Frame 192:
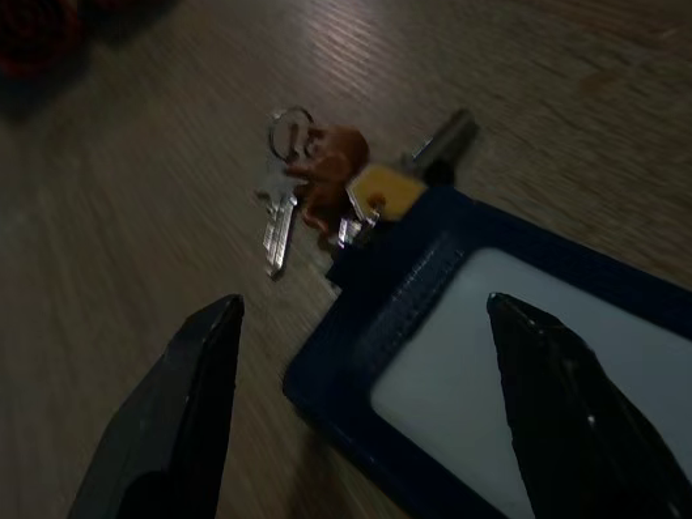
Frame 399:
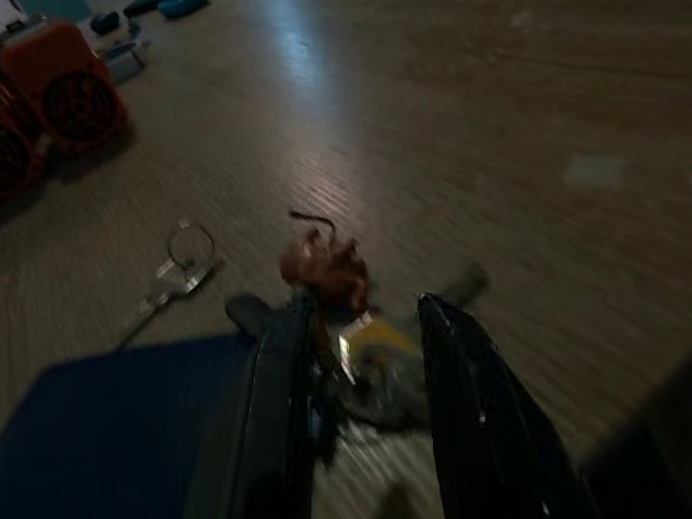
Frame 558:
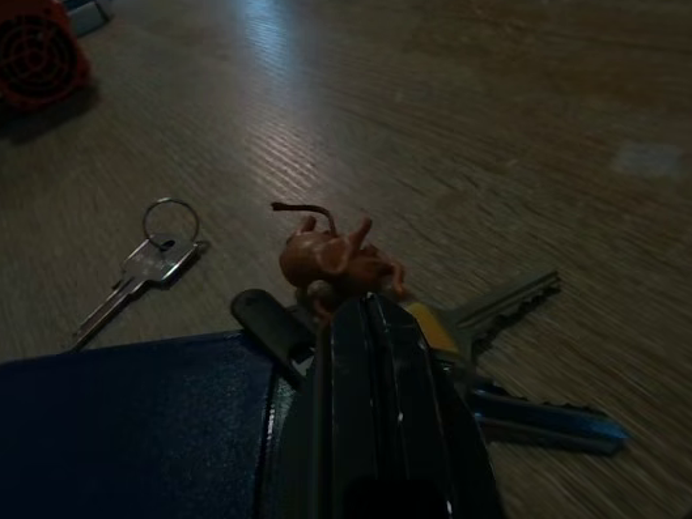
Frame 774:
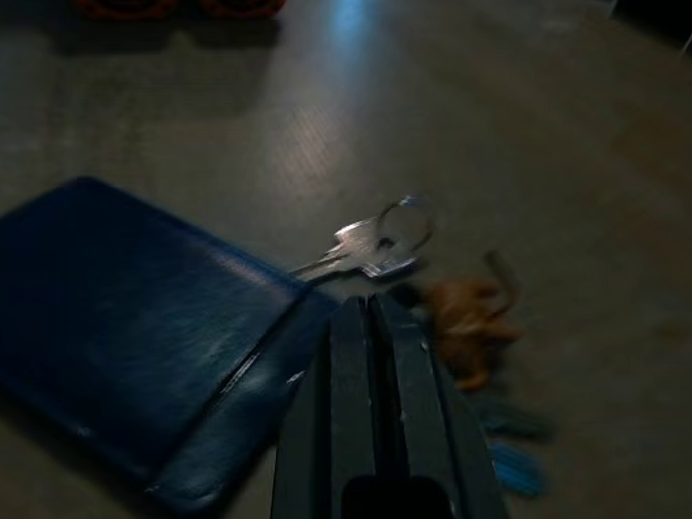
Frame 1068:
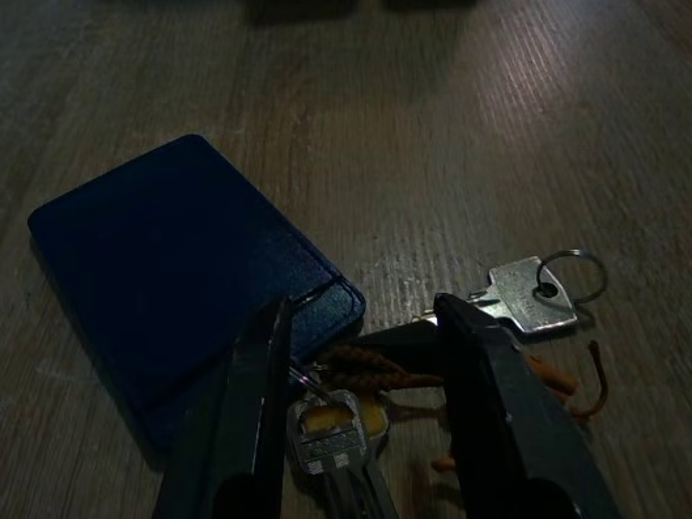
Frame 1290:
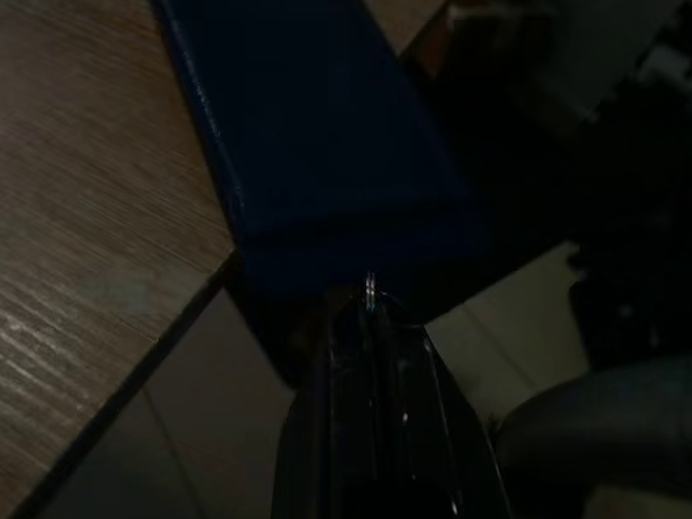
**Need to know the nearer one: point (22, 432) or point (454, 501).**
Point (454, 501).

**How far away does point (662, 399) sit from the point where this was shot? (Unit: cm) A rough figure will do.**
37 centimetres.

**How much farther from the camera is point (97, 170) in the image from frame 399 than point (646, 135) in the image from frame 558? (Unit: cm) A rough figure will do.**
20 centimetres.

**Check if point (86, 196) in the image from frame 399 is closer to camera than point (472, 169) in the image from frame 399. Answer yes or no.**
No.

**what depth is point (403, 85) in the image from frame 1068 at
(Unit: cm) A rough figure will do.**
24 centimetres.

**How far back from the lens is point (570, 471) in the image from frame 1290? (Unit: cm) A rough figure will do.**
45 centimetres.

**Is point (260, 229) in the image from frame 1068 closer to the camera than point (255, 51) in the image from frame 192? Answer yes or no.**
Yes.

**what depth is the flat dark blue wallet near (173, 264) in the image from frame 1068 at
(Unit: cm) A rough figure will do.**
17 centimetres.

